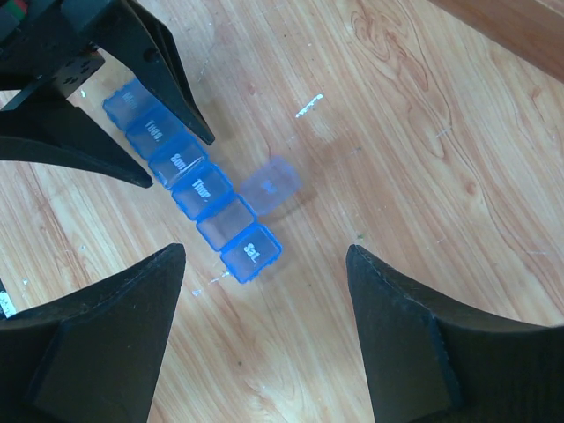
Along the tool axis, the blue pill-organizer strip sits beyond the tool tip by 8.7 centimeters.
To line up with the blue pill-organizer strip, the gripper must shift left.
